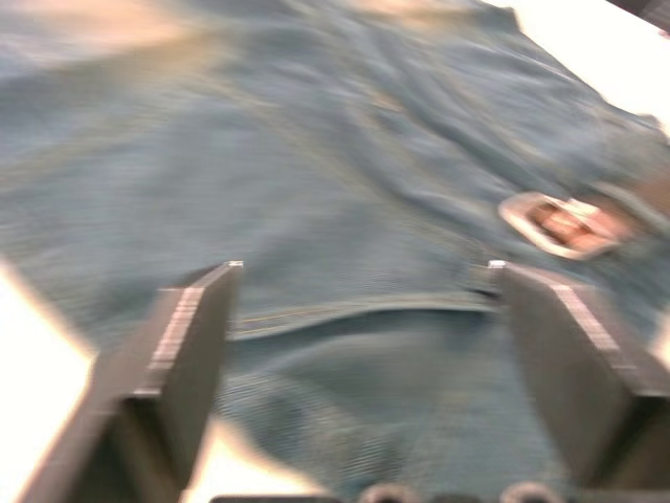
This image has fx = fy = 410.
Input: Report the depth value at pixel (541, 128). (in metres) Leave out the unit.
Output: 0.30
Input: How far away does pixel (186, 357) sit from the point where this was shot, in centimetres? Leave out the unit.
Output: 7
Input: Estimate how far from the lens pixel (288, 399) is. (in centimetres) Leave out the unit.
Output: 14
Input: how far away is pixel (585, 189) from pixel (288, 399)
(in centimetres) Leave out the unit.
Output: 24
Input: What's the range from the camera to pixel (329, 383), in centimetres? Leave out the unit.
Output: 14
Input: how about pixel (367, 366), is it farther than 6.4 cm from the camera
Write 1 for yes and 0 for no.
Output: 1
